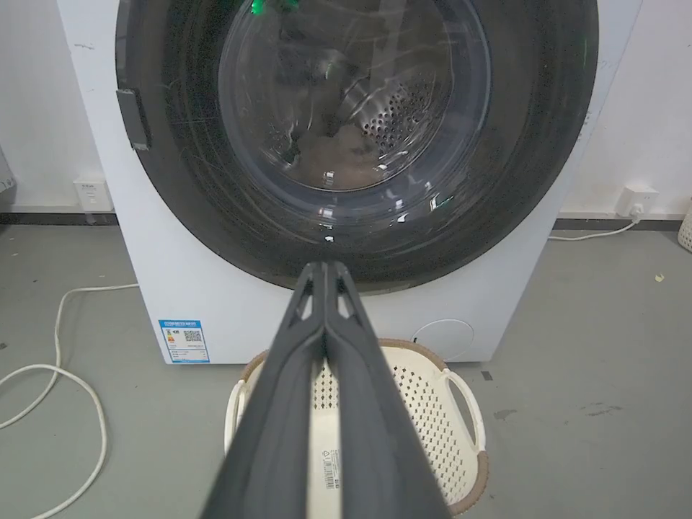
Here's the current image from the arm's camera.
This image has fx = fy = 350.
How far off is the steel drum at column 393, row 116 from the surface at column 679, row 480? About 71.1 cm, straight-line.
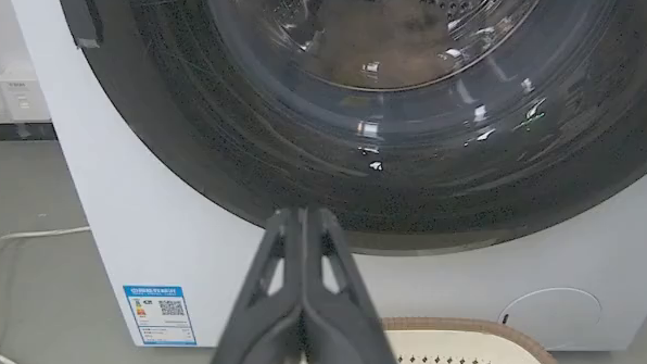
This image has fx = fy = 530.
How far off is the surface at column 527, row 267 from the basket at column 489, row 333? About 8.4 cm, straight-line.
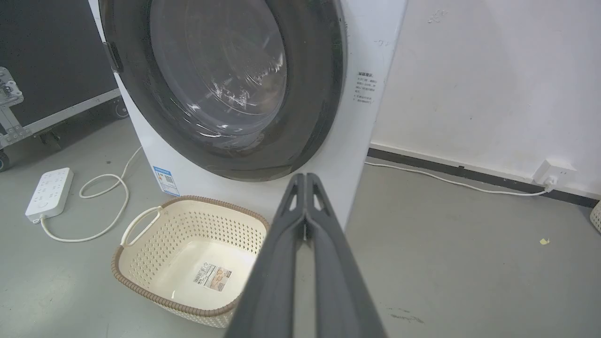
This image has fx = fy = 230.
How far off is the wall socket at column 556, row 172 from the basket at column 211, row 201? About 115.7 cm, straight-line.
